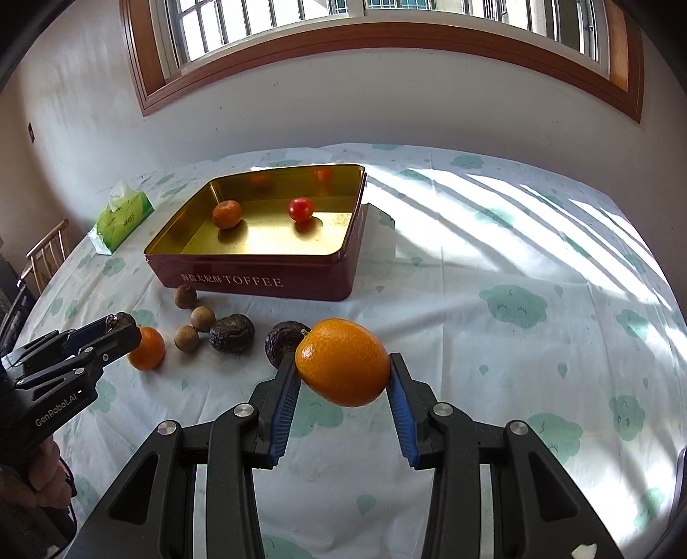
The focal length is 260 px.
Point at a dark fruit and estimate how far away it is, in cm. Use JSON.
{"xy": [287, 334], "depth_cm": 17.7}
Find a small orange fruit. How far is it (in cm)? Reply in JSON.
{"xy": [227, 212], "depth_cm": 30.8}
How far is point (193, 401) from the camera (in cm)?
17.5
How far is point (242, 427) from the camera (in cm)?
6.8
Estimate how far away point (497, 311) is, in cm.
20.0
